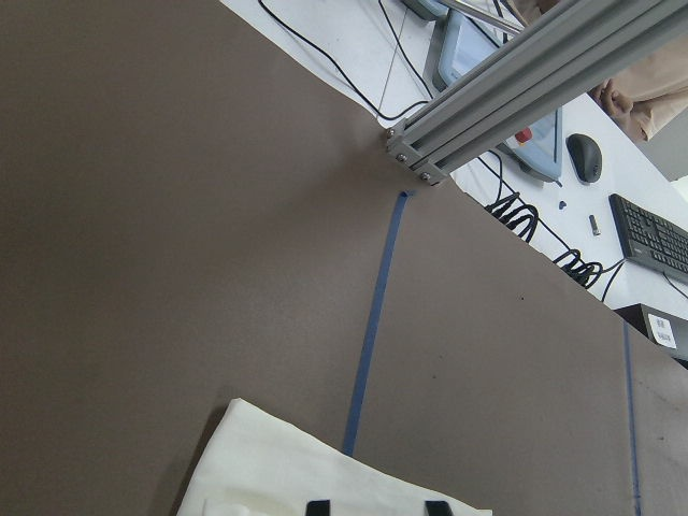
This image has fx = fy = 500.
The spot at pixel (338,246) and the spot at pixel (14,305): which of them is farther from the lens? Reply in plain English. It's the spot at pixel (338,246).
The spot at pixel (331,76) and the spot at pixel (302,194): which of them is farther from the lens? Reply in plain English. It's the spot at pixel (331,76).
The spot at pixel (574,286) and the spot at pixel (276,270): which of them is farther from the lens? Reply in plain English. It's the spot at pixel (574,286).
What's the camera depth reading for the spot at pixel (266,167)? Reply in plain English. About 15.4 inches.
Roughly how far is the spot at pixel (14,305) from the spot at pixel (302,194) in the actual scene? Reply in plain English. Somewhere around 8.5 inches.
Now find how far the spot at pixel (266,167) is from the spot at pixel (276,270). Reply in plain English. 3.3 inches or so.
